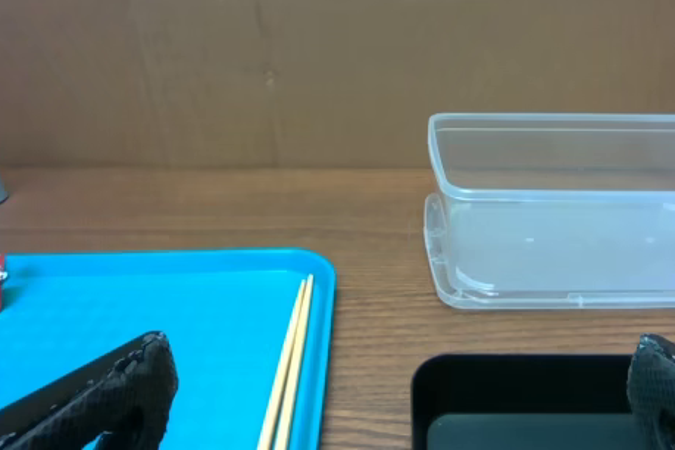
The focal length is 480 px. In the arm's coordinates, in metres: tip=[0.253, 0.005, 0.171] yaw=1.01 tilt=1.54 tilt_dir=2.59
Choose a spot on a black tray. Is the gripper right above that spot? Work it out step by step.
Black tray: pixel (494, 400)
Spot straight below the gripper: below the image
Gap right in the image ≈ 0.057 m
Gap up in the image ≈ 0.130 m
Image right, in the arm's axes = (cos(yaw), sin(yaw)) = (cos(1.01), sin(1.01)) = (0.532, 0.847)
Image up, in the arm's axes = (-sin(yaw), cos(yaw)) = (-0.847, 0.532)
Move = gap right × image right + gap up × image up = 0.057 × (0.532, 0.847) + 0.130 × (-0.847, 0.532) = (-0.080, 0.117) m
New position = tip + move = (0.253, 0.005) + (-0.080, 0.117) = (0.173, 0.122) m
Length of the move = √((-0.080)² + 0.117²) = 0.142 m
Lined up (within 0.02 m)? 0.142 ≥ 0.02, so no
